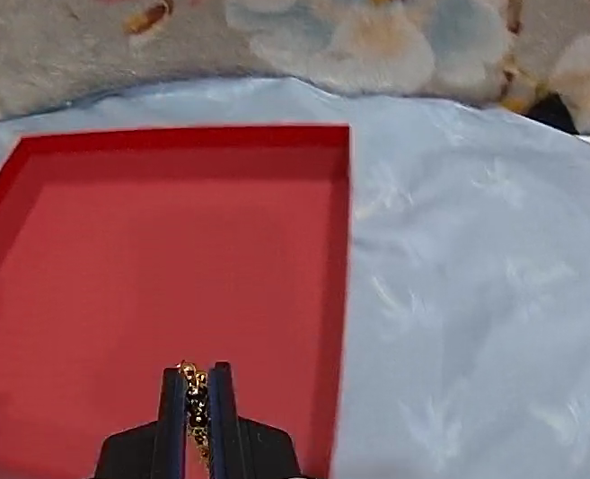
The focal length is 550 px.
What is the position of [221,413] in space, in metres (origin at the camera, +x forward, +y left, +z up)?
(0.102, 0.013, -0.033)

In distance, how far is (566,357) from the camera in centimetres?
29.4

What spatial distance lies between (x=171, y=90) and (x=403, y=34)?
21.4 cm

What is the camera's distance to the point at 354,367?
0.996 ft

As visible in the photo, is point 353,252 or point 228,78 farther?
point 228,78

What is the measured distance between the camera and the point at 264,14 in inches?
16.57

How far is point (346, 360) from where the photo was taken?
1.005 ft

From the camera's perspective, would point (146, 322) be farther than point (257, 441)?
Yes

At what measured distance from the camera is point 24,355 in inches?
11.84

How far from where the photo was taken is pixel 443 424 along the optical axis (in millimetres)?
275

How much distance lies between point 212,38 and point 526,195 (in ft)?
0.920

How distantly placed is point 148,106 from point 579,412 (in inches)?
16.51

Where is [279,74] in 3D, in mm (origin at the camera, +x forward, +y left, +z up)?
(469, 11, 143)

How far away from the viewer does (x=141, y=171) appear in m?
0.392

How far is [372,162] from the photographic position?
40.1 centimetres

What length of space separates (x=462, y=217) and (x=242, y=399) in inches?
7.35

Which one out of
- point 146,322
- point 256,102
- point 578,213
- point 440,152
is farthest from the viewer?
point 256,102

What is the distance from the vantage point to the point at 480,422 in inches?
10.80

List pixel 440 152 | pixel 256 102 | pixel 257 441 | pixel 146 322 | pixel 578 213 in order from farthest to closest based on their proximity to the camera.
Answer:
pixel 256 102, pixel 440 152, pixel 578 213, pixel 146 322, pixel 257 441

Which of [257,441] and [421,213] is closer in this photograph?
[257,441]

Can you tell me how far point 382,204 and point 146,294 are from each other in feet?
0.547

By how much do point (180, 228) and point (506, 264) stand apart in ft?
0.705

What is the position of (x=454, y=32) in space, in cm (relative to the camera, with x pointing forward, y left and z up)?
(40.4, -13.0, 16.0)
